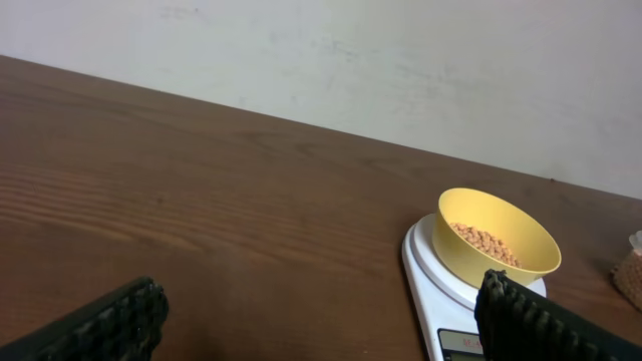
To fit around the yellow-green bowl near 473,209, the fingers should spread 4 in.
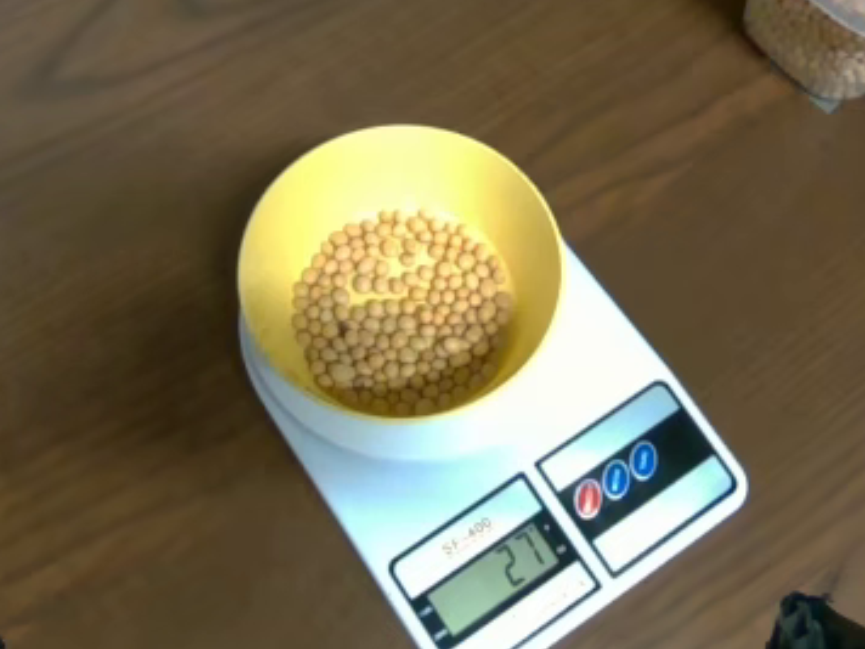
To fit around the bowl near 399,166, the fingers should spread 5 in.
